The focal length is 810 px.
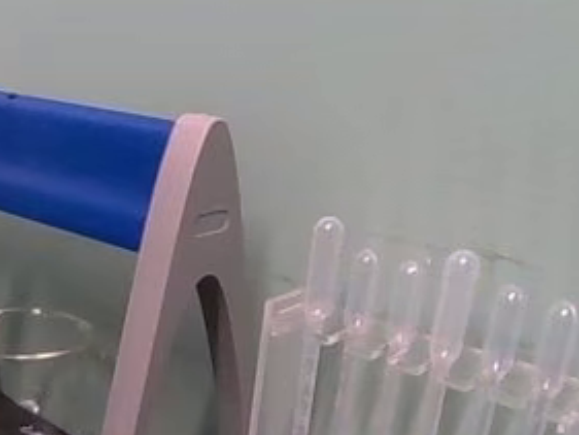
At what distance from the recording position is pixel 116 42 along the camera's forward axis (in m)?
0.539

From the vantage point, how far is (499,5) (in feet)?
1.317

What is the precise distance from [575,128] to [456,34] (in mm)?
73

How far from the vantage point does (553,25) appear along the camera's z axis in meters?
0.389

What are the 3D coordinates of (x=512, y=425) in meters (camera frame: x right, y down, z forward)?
(0.111, 0.105, 0.414)

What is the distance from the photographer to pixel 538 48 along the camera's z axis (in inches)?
15.51

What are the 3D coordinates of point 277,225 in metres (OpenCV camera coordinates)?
(-0.008, 0.006, 0.487)

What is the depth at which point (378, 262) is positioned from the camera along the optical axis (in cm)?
39.6

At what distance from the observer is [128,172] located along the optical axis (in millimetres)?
416

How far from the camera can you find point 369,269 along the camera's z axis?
39.5 cm

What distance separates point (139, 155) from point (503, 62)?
17.9 centimetres

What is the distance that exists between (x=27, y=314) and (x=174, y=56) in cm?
20.2

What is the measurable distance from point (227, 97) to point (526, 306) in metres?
0.211

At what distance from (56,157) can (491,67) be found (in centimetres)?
22.7

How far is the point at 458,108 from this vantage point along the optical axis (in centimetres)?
41.8

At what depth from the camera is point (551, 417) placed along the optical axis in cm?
34.4

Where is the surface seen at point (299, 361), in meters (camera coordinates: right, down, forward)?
(0.005, 0.076, 0.428)

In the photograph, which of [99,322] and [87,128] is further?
[99,322]

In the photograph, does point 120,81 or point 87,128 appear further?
point 120,81

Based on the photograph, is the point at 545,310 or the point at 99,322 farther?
the point at 99,322

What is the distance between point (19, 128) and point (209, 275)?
14.7cm
